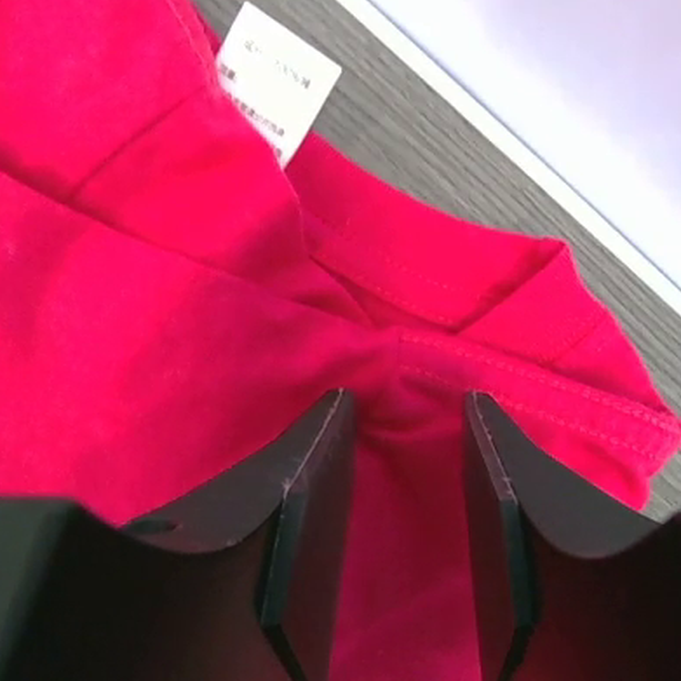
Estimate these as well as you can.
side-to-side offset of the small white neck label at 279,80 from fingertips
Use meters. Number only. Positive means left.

0.030

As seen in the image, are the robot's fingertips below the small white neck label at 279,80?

yes

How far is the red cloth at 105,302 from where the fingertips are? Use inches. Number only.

2.6

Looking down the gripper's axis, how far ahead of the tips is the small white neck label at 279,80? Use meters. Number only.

0.065

